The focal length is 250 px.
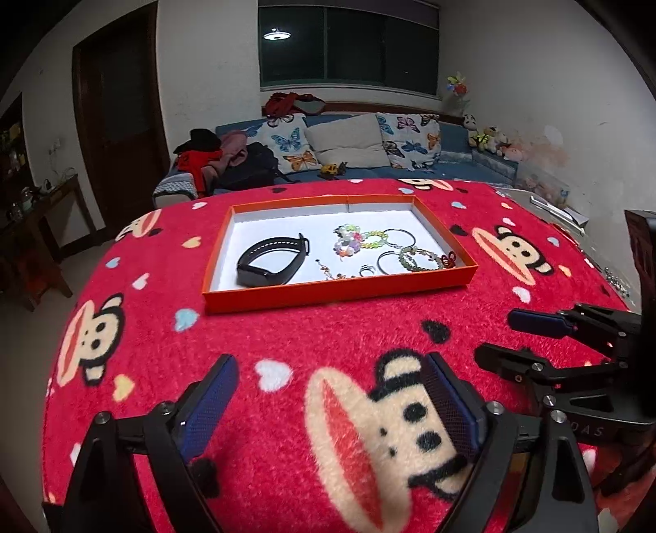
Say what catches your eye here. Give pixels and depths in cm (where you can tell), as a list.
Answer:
- red fleece cloth (328, 336): 22.6 cm
- orange tray (336, 292): 24.7 cm
- side table (37, 217)
- green bead bracelet (418, 260)
- black wristband (273, 265)
- pastel bead bracelet (357, 242)

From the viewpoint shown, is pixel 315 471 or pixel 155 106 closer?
pixel 315 471

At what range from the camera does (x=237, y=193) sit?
18.73 inches

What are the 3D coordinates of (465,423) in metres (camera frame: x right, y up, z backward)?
(0.045, -0.045, -0.065)

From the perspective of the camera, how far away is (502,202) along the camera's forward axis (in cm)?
48.7

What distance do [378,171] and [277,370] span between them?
1715mm

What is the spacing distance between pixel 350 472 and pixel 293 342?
0.400 feet

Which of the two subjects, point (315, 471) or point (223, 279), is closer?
point (315, 471)

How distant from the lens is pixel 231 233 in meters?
0.348

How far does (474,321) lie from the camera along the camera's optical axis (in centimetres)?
24.1

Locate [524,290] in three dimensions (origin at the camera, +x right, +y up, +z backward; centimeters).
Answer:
(27.1, -0.7, -27.2)

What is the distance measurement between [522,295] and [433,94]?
3279 millimetres

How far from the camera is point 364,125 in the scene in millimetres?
1592

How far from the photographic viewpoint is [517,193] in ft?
1.927

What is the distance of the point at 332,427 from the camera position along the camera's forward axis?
0.541 ft

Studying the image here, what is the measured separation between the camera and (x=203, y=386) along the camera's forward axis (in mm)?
84

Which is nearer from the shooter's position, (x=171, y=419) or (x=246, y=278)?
(x=171, y=419)

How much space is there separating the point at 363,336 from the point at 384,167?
5.760ft
